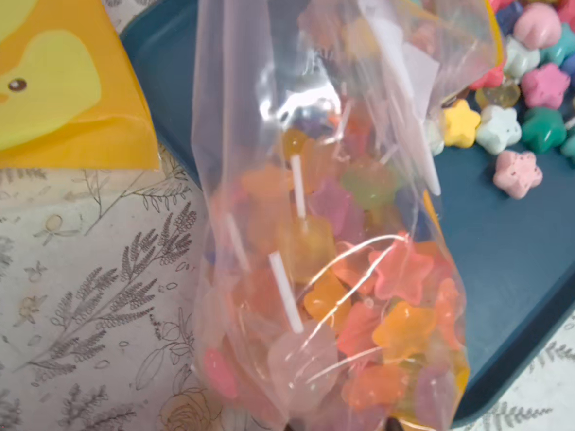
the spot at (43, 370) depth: 7 in
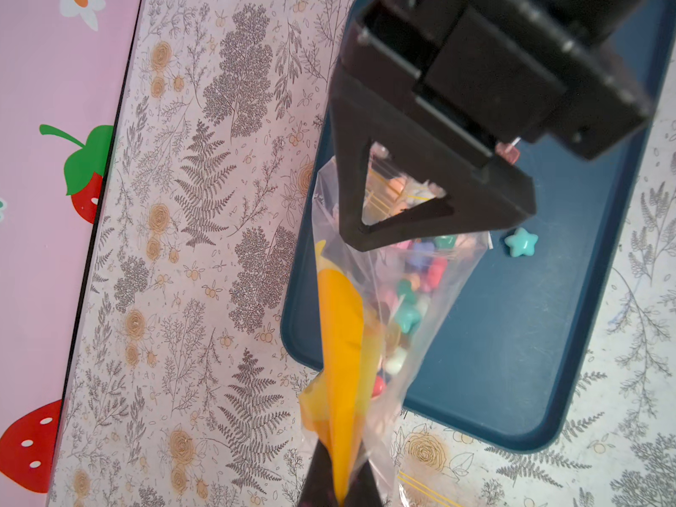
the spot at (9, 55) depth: 14 in
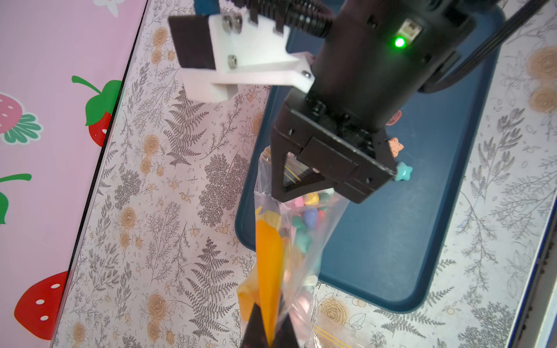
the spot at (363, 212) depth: 11 in
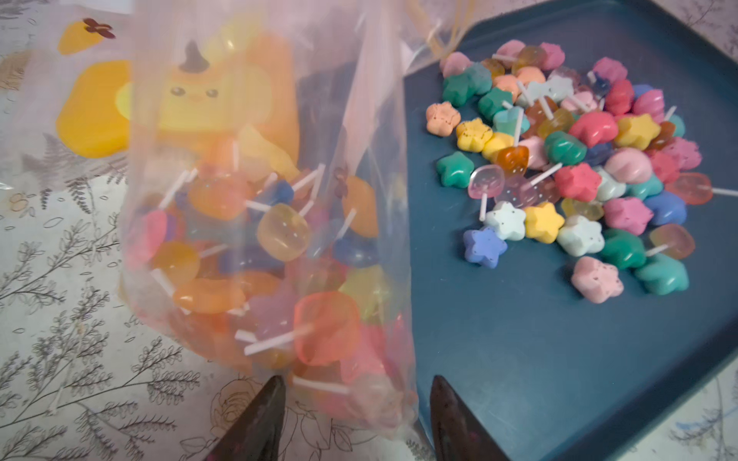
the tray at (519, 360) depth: 5 in
